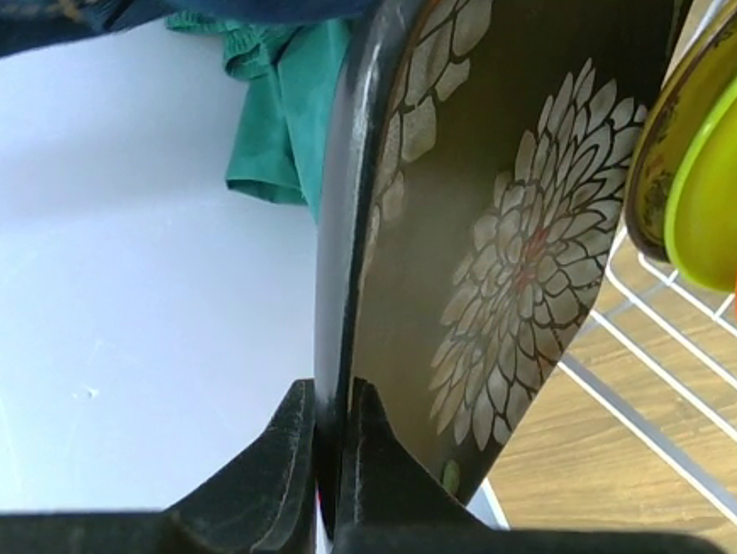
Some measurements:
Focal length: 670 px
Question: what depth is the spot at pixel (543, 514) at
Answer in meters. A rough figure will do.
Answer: 0.51 m, roughly.

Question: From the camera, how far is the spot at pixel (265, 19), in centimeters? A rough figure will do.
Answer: Roughly 17 cm.

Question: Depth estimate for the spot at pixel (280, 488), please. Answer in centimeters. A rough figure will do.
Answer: I'd say 8 cm.

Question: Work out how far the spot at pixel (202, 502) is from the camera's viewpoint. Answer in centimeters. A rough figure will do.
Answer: That's 8 cm.

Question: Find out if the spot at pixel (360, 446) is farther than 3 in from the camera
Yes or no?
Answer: yes

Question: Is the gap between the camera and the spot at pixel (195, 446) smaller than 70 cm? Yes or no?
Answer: yes

